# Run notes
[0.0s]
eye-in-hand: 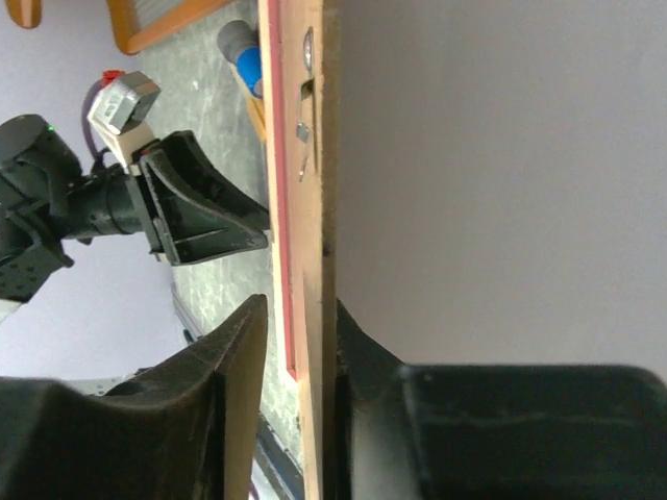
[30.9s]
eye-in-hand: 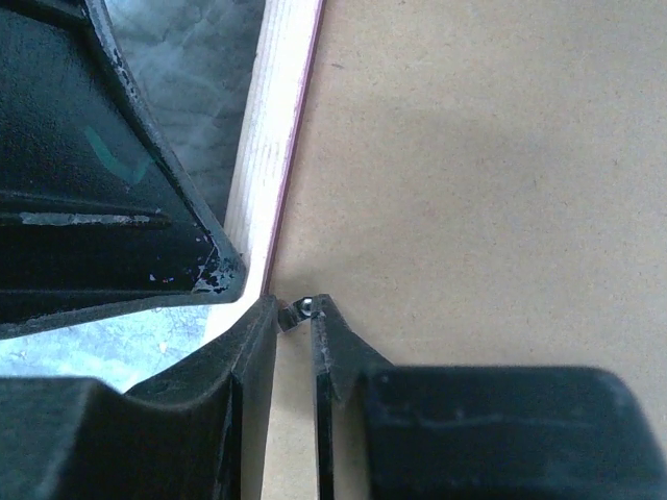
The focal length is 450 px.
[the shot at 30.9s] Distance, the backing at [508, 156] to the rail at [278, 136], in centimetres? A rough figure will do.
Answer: 7 cm
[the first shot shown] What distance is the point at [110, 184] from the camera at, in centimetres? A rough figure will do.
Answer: 38 cm
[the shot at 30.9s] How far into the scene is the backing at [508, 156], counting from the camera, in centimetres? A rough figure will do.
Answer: 15 cm
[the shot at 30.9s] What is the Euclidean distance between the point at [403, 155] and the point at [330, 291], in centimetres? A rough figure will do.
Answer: 5 cm
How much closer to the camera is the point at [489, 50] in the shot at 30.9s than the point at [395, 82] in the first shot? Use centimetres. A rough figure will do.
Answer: 11 cm
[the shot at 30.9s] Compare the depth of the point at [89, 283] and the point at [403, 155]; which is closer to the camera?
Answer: the point at [89, 283]
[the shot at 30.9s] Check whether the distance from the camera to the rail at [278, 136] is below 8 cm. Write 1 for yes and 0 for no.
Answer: 0
